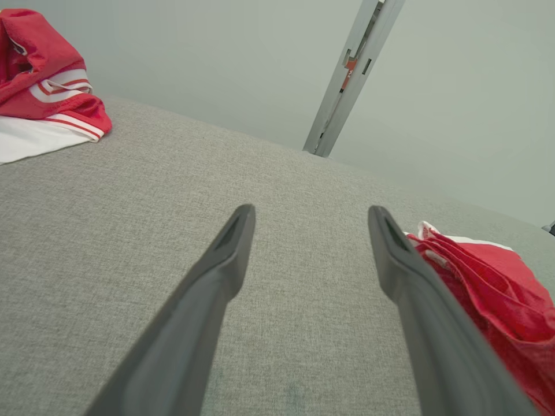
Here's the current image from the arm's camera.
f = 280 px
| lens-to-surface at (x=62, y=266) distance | 18 cm |
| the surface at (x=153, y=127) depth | 34 cm |
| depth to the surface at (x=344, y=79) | 63 cm |
